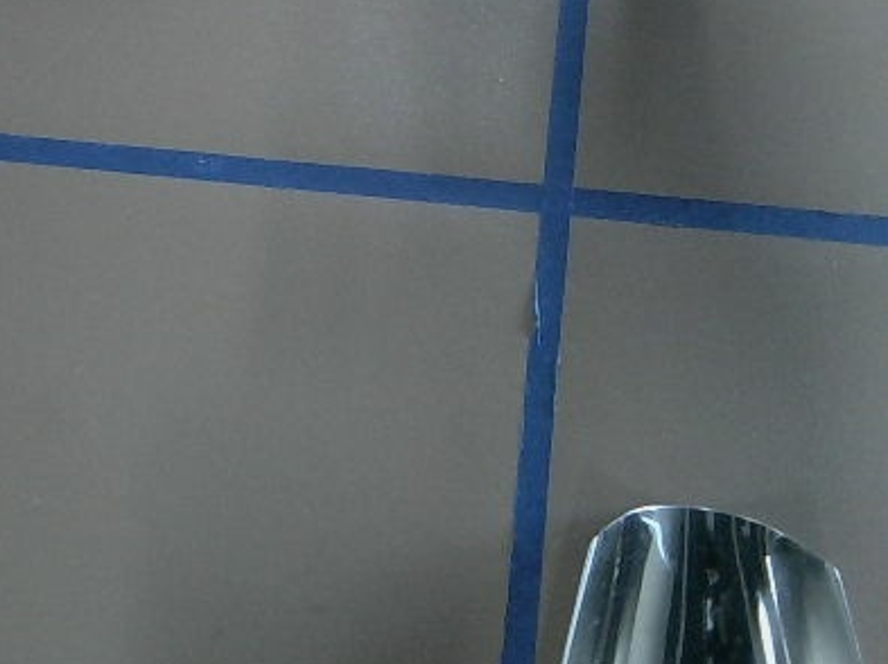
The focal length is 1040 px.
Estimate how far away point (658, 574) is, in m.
0.311
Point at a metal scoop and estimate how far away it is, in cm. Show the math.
Position in the image: (712, 635)
Edges: (572, 626), (852, 626)
Span in pixels = 852 - 572 = 280 px
Real span ≈ 8.2 cm
Distance = focal length × real span / span in pixels = 1040 × 8.2 / 280 = 30.5 cm
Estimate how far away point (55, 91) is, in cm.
37.8
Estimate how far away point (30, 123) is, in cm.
37.6
